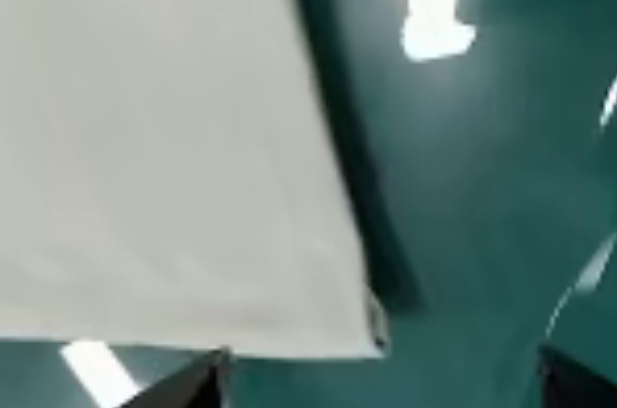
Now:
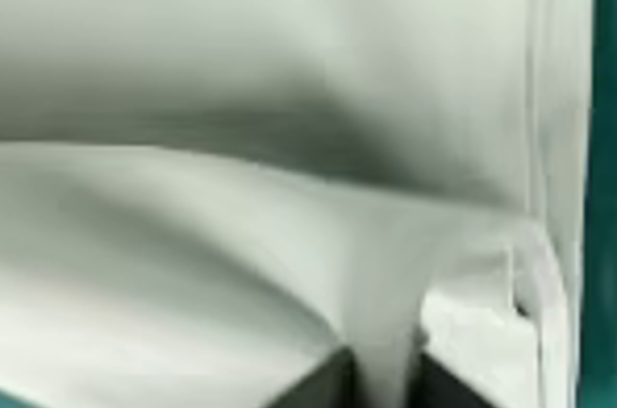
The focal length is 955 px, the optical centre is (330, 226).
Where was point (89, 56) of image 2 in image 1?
out of view
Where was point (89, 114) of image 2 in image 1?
out of view
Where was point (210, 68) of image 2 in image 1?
out of view
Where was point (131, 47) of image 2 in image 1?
out of view
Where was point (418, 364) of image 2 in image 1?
on the gripper
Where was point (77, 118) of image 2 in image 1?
out of view
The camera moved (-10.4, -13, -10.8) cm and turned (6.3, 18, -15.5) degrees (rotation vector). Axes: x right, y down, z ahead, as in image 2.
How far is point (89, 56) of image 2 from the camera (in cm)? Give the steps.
Match in image 1: out of view, so can't triangulate
Depth by eye ≈ 22.1 cm
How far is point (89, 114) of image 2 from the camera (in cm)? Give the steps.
Match in image 1: out of view, so can't triangulate
Depth by eye ≈ 22.6 cm
